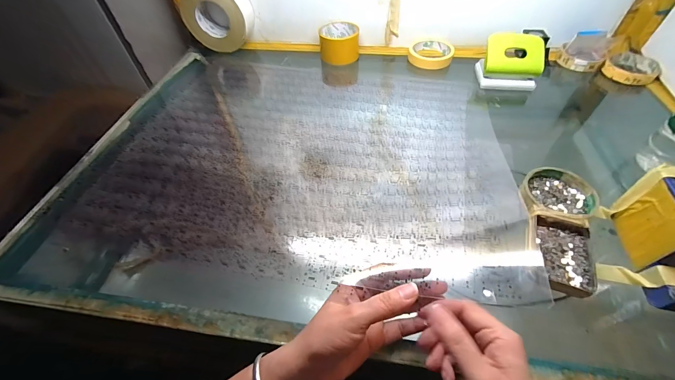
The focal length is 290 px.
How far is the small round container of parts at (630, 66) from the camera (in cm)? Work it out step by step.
Edges: (604, 62), (658, 76)
Physical span ≈ 10.9 cm
Apparent span = √((658 − 604)² + (76 − 62)²) = 56 px
Distance from the camera = focal length × physical span / apparent span = 290 × 10.9 / 56 = 56.4 cm
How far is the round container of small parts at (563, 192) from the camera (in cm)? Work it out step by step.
Edges: (519, 187), (598, 203)
Physical span ≈ 10.4 cm
Apparent span = √((598 − 519)² + (203 − 187)²) = 81 px
Distance from the camera = focal length × physical span / apparent span = 290 × 10.4 / 81 = 37.2 cm
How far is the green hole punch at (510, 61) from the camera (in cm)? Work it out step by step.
Edges: (475, 63), (545, 63)
Physical span ≈ 13.0 cm
Apparent span = 545 − 475 = 70 px
Distance from the camera = focal length × physical span / apparent span = 290 × 13.0 / 70 = 53.9 cm
